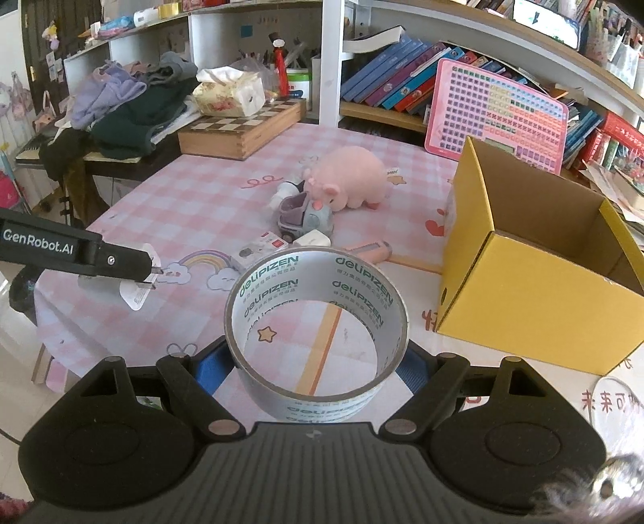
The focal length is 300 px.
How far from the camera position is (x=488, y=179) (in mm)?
335

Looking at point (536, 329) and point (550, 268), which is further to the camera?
point (536, 329)

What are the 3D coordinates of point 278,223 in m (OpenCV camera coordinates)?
(-0.036, -0.050, 0.332)

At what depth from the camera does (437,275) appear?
12.19 inches

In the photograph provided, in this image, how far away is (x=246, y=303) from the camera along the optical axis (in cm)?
13.1

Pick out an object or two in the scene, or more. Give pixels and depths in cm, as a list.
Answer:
- pink utility knife [370,250]: 31.0 cm
- yellow cardboard box [535,298]: 18.6 cm
- pink plush pig [348,177]: 34.2 cm

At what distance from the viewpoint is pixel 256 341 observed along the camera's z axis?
9.73 inches

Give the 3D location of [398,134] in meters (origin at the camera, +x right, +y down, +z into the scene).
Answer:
(0.209, -0.316, 0.644)

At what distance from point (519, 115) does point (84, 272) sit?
2.346ft

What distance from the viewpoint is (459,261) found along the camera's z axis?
0.239 m

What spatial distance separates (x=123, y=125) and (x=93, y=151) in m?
0.134

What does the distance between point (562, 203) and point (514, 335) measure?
0.237 meters

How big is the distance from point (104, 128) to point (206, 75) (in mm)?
252

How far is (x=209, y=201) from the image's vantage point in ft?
1.300

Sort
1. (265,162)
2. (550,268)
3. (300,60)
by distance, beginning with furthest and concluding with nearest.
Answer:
(300,60)
(265,162)
(550,268)

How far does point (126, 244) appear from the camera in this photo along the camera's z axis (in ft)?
1.082

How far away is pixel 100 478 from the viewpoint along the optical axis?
34mm

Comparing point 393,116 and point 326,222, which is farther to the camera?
point 393,116
